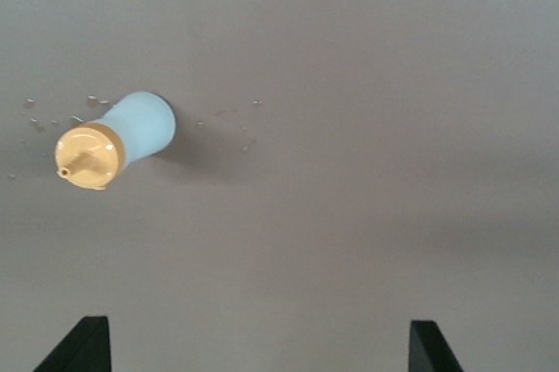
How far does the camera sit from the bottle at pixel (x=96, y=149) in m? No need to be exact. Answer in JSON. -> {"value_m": 0.42}
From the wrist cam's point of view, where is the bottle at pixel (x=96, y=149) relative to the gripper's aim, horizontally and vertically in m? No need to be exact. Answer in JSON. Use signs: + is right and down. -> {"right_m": -0.15, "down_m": -0.03}
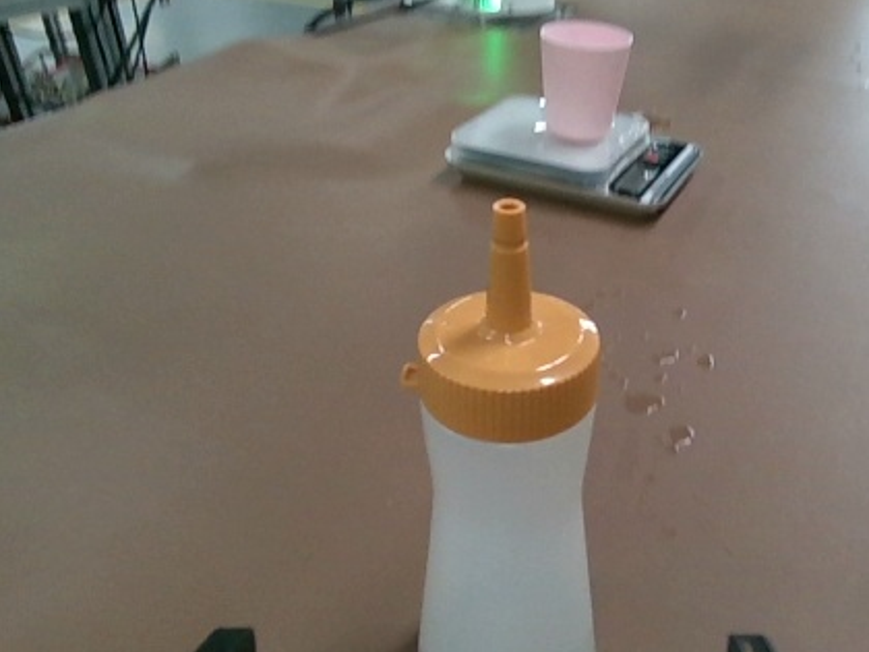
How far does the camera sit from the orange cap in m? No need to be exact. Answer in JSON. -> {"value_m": 0.22}
